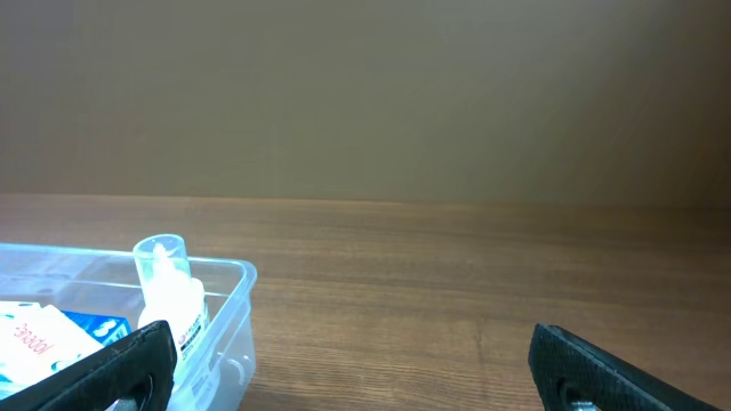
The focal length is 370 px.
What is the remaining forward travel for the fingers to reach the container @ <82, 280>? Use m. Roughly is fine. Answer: 0.20m
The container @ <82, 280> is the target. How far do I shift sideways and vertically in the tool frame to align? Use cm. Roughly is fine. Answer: 26cm to the left and 13cm down
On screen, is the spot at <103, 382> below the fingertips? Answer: yes
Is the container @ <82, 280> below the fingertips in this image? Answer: no
